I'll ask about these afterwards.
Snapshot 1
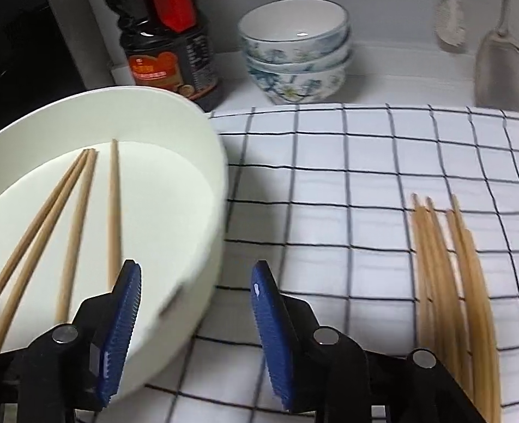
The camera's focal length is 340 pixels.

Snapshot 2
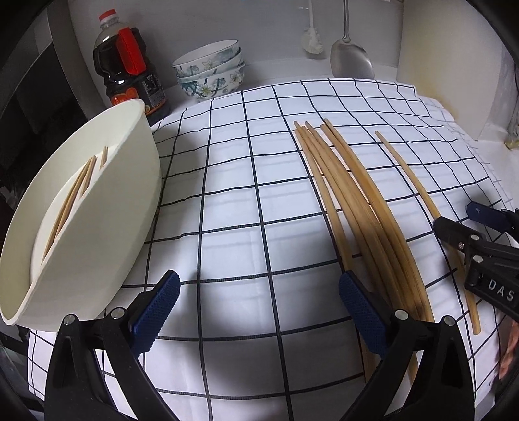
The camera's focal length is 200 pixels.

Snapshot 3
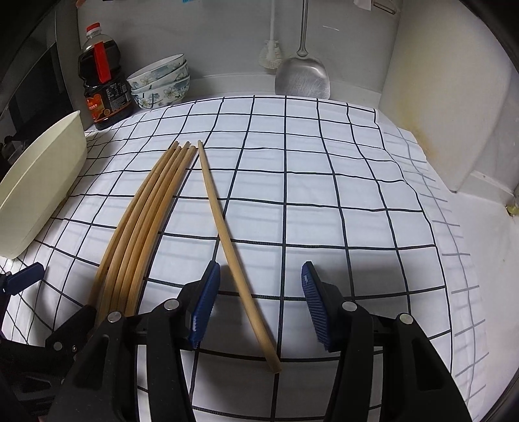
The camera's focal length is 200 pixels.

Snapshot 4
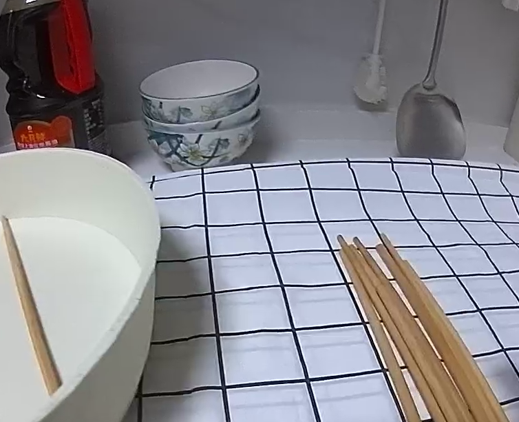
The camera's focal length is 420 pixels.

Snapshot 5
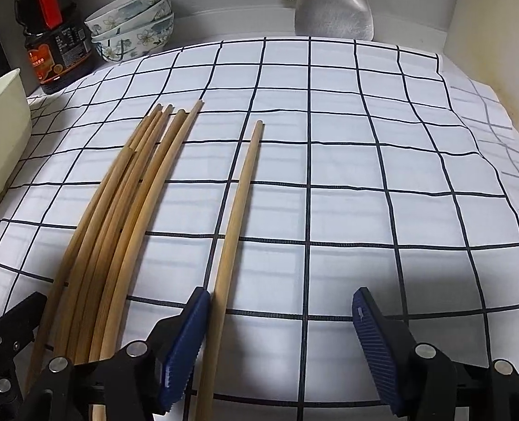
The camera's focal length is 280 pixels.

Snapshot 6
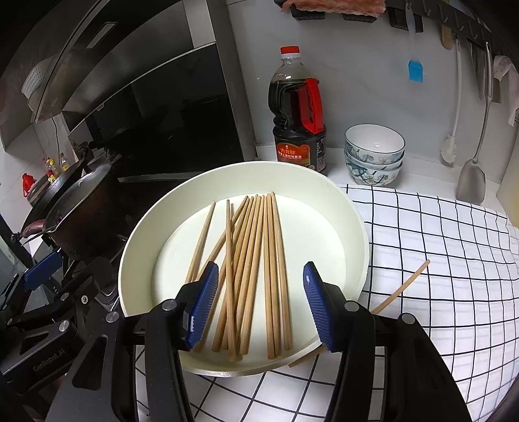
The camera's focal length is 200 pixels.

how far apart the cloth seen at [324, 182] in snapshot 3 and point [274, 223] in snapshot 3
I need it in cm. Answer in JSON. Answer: {"result_cm": 6.6}
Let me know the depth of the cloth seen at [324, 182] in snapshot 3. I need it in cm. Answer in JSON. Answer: {"result_cm": 17.6}
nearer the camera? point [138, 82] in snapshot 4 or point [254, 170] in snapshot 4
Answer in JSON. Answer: {"result": "point [254, 170] in snapshot 4"}
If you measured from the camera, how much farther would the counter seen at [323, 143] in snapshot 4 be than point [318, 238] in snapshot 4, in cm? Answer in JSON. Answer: {"result_cm": 18.4}
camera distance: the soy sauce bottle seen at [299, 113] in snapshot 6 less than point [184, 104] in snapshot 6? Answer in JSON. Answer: {"result": true}
